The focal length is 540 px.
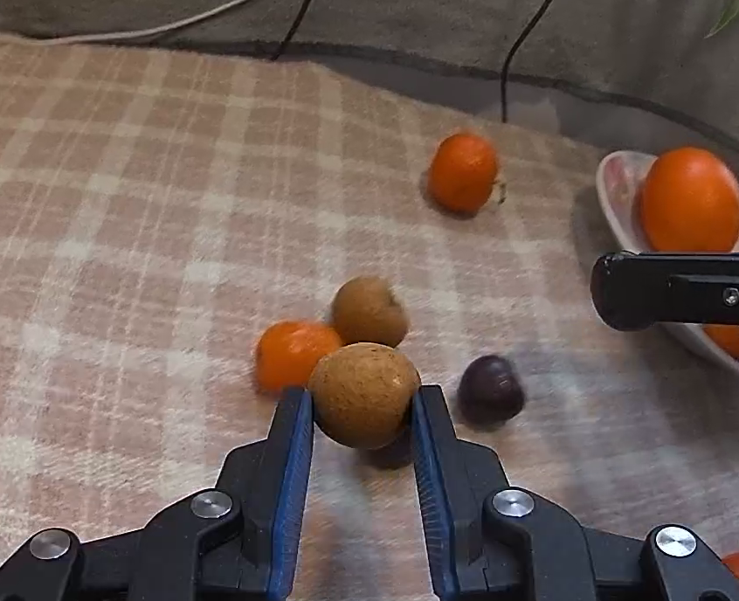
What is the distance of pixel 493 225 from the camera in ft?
0.858

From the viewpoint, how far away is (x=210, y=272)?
0.188m

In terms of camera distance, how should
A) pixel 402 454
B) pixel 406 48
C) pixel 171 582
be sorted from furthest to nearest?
pixel 406 48, pixel 402 454, pixel 171 582

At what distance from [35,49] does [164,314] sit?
0.654 ft

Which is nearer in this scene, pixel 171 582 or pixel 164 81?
pixel 171 582

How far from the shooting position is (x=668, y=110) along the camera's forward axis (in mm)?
378

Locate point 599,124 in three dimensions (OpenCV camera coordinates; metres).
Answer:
(0.188, -0.140, 0.391)

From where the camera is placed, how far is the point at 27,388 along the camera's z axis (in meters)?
0.135

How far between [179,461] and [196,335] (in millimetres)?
45

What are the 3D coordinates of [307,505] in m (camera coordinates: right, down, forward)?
(-0.017, 0.059, 0.146)

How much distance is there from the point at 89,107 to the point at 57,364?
0.466 feet

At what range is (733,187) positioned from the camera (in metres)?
0.254

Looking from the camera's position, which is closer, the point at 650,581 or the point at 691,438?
the point at 650,581

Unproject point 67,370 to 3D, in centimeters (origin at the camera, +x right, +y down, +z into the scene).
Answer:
(-9.2, 2.3, 14.5)

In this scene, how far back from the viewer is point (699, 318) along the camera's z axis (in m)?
0.125

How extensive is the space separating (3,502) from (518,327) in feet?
0.654

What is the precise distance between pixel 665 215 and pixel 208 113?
25.0 cm

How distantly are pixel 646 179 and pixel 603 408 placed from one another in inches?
6.09

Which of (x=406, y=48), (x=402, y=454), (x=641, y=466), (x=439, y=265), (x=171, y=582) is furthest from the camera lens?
(x=406, y=48)

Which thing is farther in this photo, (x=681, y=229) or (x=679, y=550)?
(x=681, y=229)

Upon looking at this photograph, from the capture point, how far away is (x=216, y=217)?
0.205 m

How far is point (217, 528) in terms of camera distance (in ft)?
0.249

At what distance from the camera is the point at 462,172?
0.238 meters
